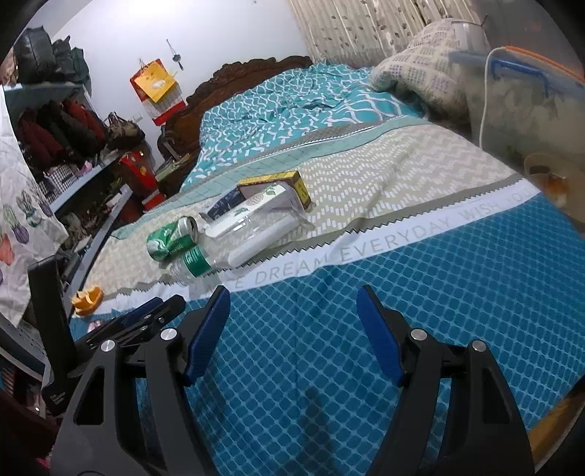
Point to a crushed green can. column 171, row 238
